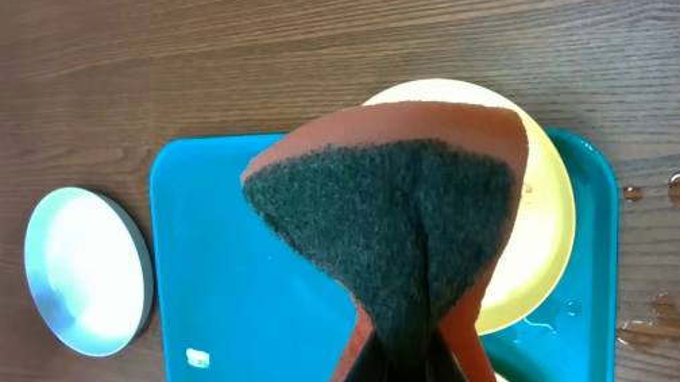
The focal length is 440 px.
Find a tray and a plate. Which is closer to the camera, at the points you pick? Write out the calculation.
Tray: at (257, 315), depth: about 40.9 cm
Plate: at (89, 274), depth: about 48.8 cm
Comparison: 40.9 < 48.8
Closer: tray
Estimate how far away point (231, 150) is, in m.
0.39
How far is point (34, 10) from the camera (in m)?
0.48
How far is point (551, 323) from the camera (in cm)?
31.5
